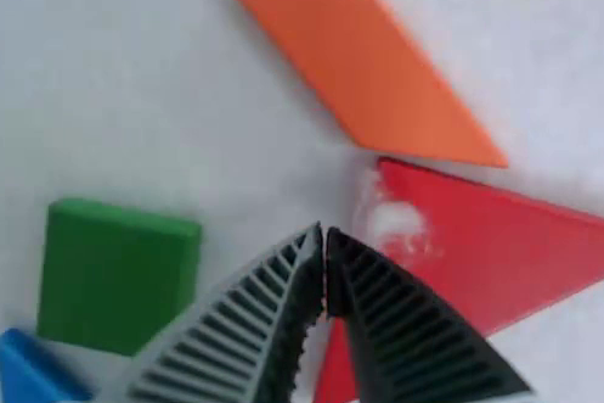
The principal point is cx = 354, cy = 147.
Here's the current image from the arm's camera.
<question>Camera-frame coordinates of the green square (x right, y down, z forward), in inches?</question>
<answer>(-2.2, 1.2, 5.2)</answer>
<question>Tell me the x, y and z of the orange parallelogram as seen from the camera, in inches, with x right, y down, z forward.</question>
<answer>(0.1, -0.7, 4.9)</answer>
